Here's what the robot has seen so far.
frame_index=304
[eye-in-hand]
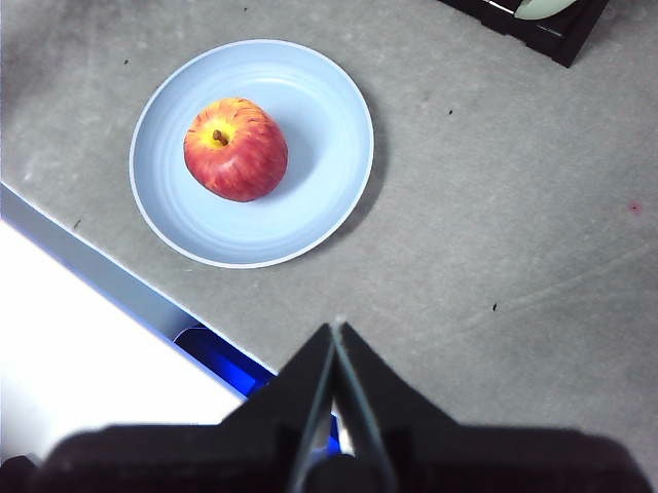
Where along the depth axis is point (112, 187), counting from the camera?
39.9 centimeters.
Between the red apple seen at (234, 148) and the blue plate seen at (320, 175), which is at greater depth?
The blue plate.
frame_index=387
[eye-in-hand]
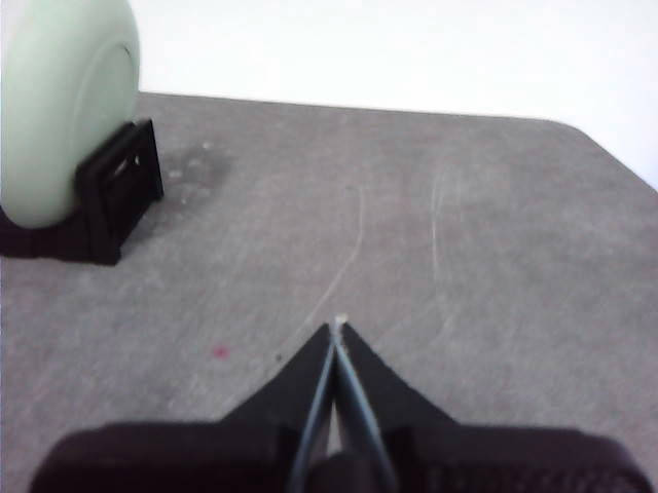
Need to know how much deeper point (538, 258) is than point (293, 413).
32.7 centimeters.
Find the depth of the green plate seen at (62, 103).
28.3 centimeters.
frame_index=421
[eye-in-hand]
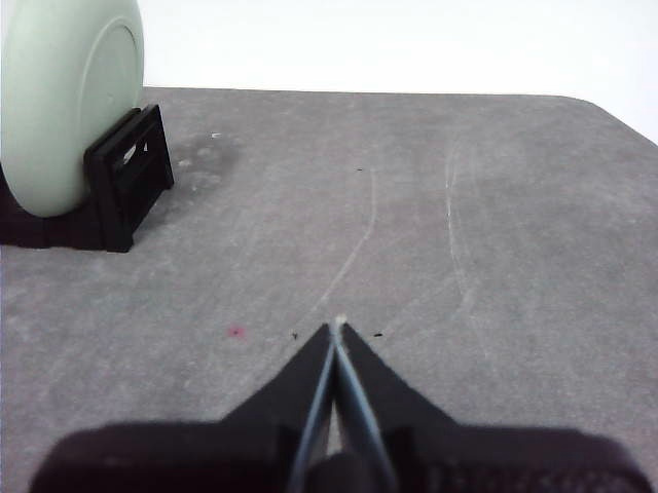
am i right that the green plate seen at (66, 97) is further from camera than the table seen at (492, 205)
No.
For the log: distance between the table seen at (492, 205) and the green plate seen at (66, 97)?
34.4 centimeters.
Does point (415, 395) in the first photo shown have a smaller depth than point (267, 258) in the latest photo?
Yes.
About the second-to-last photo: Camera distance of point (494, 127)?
69.3 centimeters.
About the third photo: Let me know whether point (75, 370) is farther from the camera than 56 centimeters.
No.
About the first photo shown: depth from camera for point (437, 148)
37.9 centimeters.
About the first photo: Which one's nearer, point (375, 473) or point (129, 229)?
Point (375, 473).
